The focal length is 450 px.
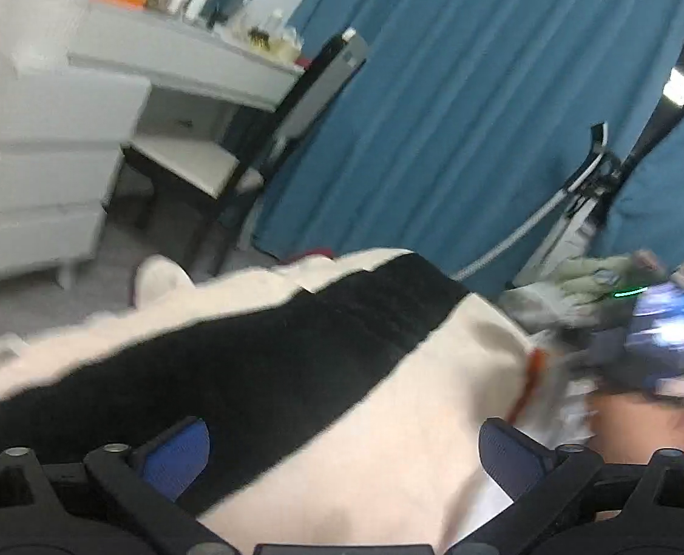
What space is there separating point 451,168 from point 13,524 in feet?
5.51

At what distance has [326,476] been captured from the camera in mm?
254

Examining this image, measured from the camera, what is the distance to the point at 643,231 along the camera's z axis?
4.425 feet

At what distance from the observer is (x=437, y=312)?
20.47 inches

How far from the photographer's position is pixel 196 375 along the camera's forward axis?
24.8cm

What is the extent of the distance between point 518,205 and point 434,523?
1.47m

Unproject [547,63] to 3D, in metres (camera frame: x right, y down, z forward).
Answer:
(0.736, -0.791, 1.393)

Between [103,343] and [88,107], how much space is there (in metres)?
0.94

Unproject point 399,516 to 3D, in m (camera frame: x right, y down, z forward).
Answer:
(0.036, 0.150, 0.256)

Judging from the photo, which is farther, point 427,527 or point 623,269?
point 623,269

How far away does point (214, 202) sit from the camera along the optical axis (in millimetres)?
1241

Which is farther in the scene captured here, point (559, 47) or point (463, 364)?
point (559, 47)

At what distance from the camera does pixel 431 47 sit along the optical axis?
1509 mm

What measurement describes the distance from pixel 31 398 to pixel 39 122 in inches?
36.92

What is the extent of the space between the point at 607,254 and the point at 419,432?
1.41 meters

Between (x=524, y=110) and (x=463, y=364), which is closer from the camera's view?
(x=463, y=364)

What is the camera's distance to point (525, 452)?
0.10m

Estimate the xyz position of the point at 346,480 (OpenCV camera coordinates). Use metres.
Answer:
(0.003, 0.124, 0.259)

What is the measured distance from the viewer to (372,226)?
1761 millimetres

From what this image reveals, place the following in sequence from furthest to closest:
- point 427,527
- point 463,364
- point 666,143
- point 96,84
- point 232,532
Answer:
point 666,143 > point 96,84 > point 463,364 > point 427,527 > point 232,532

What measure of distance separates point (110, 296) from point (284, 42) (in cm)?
109.9

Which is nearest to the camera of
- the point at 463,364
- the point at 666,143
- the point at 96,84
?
the point at 463,364

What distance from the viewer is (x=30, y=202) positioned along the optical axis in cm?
94.6
